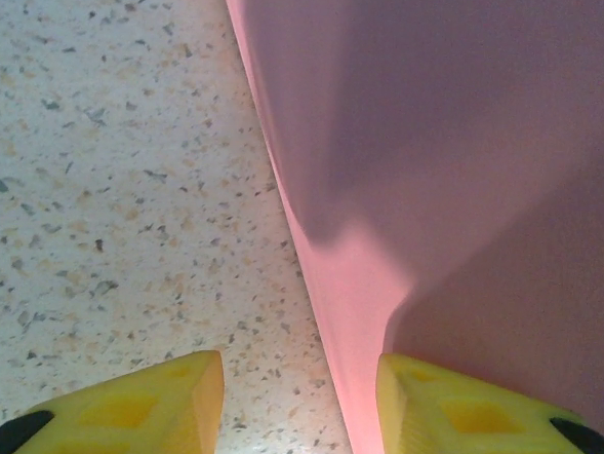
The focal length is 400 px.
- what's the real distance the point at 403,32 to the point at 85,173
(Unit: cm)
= 9.2
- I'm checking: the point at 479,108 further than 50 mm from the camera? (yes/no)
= yes
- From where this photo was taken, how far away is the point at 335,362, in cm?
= 13.5
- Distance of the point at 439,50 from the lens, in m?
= 0.067
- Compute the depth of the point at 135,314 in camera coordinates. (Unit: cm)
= 11.3
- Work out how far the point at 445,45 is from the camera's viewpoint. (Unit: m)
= 0.066
